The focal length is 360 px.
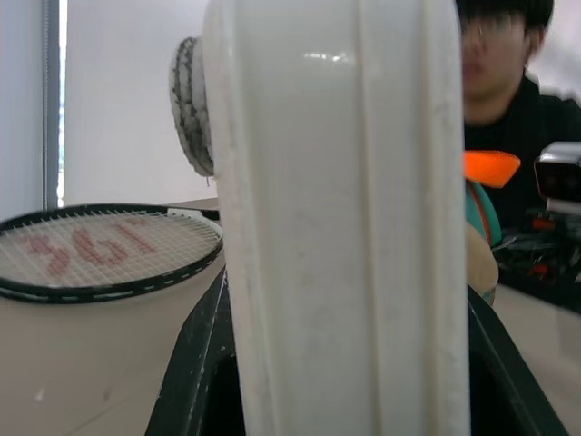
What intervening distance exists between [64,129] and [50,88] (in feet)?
0.293

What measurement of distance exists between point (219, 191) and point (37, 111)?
2.858ft

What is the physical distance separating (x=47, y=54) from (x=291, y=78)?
905 millimetres

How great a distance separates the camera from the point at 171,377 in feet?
0.200

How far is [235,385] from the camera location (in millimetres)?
63

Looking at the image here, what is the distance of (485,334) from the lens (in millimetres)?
68

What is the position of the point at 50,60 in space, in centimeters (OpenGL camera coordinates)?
(-50.2, 33.2, -74.0)

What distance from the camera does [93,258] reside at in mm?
469

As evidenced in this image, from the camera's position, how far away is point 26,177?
73.8 centimetres

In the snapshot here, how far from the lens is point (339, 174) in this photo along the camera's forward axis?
0.058m

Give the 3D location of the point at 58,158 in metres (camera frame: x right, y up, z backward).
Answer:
(-0.501, 0.131, -0.766)

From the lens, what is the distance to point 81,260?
0.460 metres

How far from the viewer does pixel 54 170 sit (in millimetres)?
767

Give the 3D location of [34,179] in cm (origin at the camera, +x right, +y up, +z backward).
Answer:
(-54.1, 8.4, -75.0)

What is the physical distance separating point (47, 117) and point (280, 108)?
88.3 cm

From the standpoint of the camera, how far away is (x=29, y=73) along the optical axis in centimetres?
70.7
